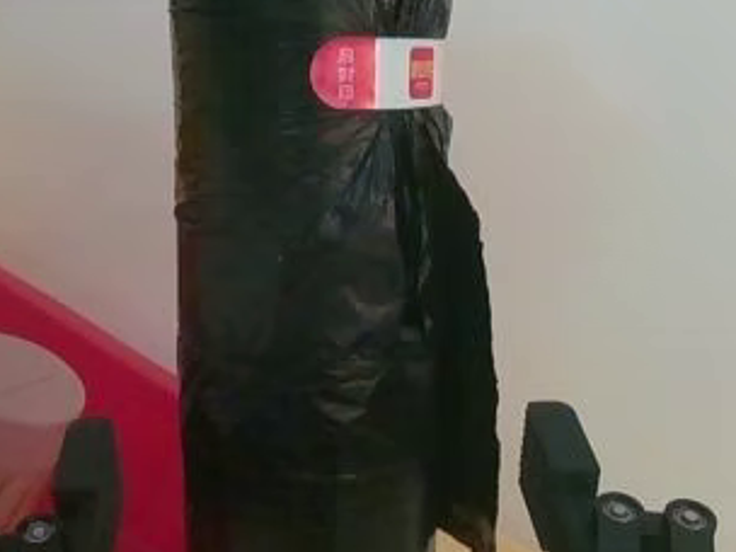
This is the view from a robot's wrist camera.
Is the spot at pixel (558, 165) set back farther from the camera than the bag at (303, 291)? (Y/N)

Y.

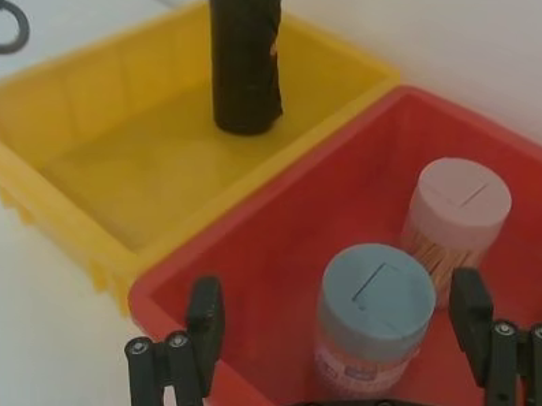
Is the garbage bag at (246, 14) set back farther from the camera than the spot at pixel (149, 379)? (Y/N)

Y.

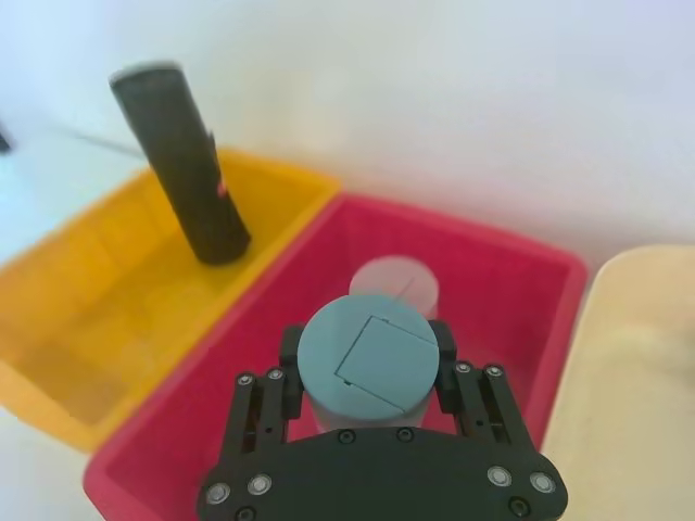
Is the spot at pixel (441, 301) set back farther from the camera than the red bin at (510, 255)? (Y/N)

Y.

